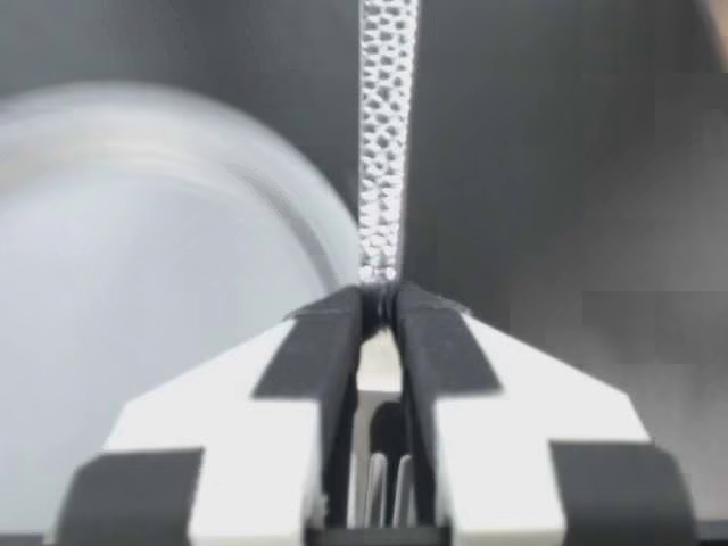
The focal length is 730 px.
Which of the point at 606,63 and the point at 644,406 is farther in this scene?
the point at 606,63

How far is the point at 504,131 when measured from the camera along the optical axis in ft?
1.255

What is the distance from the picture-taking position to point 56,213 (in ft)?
1.145

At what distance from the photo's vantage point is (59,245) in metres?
0.344

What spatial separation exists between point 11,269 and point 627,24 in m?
0.345

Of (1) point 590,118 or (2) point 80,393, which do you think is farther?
(1) point 590,118

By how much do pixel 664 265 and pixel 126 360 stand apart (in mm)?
262

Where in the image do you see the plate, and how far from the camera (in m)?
[137,296], 0.338 m

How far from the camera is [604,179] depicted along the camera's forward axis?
1.233 ft

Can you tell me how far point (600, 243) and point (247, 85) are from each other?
0.652ft

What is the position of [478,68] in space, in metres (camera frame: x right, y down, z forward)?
(0.050, -0.109, 0.395)

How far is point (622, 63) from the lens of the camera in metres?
0.398

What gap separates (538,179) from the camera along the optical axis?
1.227 feet

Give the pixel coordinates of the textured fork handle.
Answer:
(385, 137)

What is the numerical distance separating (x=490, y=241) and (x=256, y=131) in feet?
0.421

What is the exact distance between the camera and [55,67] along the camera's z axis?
14.90 inches

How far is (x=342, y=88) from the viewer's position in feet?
1.255

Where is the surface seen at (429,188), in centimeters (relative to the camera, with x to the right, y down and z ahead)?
(2.2, -4.1, 36.9)
